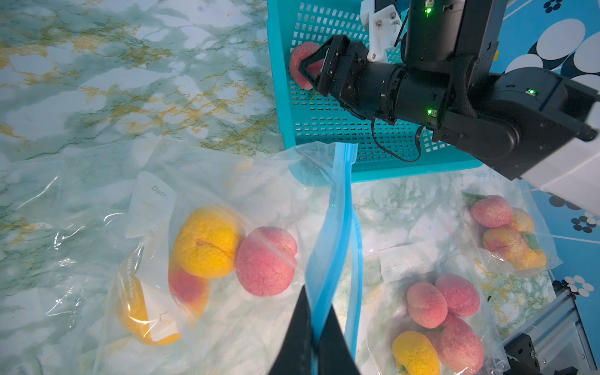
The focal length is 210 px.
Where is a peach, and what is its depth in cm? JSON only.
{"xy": [428, 306], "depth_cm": 33.2}
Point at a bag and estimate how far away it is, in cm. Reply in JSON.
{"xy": [223, 311], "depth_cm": 27.4}
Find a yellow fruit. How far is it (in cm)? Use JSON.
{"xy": [413, 350], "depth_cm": 31.3}
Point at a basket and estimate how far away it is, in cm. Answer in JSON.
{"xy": [313, 119], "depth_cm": 38.1}
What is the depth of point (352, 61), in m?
0.243
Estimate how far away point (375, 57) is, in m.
0.254
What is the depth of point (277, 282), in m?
0.207
